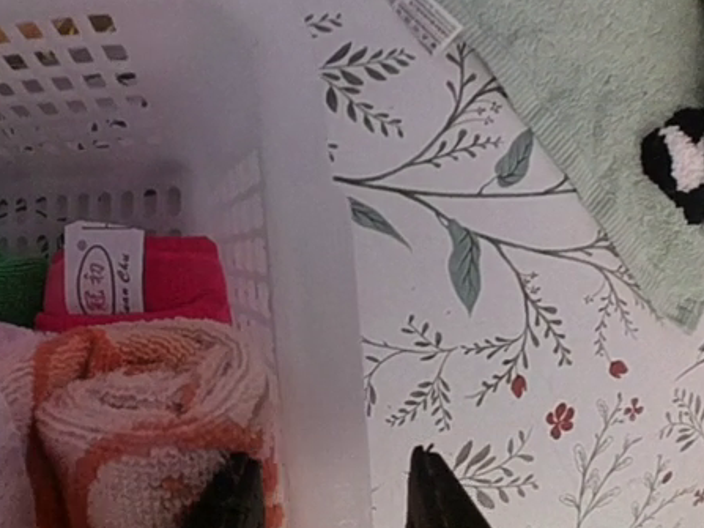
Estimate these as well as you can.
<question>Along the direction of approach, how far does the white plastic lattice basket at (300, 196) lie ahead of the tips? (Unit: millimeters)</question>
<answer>~40 mm</answer>
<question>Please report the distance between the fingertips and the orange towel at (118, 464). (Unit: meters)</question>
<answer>~0.040 m</answer>
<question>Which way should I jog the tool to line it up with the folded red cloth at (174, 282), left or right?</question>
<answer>Left</answer>
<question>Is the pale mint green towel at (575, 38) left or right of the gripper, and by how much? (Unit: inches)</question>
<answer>4.7 in right</answer>
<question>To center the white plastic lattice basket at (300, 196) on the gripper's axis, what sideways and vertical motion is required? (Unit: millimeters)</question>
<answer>8 mm left, 40 mm up</answer>
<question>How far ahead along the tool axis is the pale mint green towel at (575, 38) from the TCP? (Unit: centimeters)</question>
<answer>~19.2 cm</answer>
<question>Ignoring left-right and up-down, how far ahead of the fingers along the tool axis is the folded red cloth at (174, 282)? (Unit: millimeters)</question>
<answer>~60 mm</answer>
